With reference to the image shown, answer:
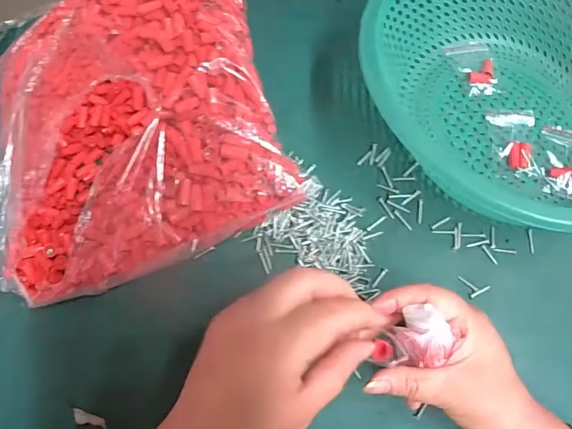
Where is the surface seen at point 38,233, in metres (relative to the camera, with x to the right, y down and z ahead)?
(-0.224, 0.011, 0.379)

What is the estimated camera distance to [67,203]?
408mm

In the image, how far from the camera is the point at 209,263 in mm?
384

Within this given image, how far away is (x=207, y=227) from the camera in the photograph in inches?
14.46

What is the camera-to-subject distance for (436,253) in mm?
361

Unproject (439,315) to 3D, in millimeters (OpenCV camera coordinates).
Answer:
(88, 56, 251)

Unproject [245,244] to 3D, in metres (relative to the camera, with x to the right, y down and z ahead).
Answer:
(-0.033, 0.025, 0.381)

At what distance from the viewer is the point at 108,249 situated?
1.192 ft

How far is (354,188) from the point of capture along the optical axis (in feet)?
1.263

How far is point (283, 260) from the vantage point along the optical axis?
14.79 inches

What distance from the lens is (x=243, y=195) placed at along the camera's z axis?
0.367m

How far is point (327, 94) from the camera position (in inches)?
16.89
